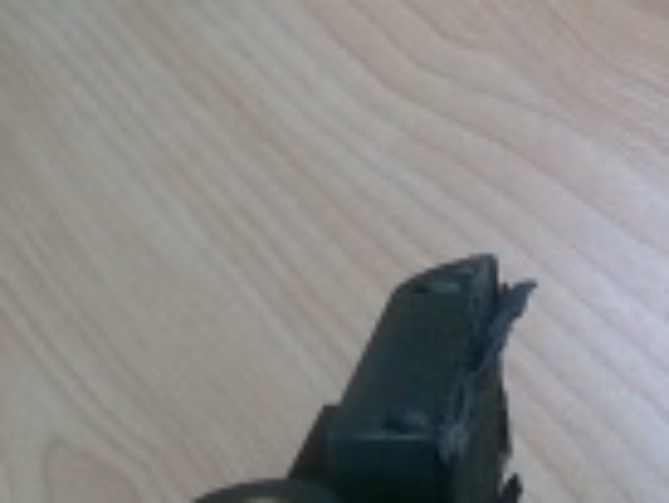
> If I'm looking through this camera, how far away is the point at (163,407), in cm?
23.8
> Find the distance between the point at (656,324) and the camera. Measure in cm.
19.4
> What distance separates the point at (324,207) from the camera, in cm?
24.8
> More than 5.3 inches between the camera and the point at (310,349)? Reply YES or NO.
YES.
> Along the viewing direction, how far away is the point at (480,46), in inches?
10.0
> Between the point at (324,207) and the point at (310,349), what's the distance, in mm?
36
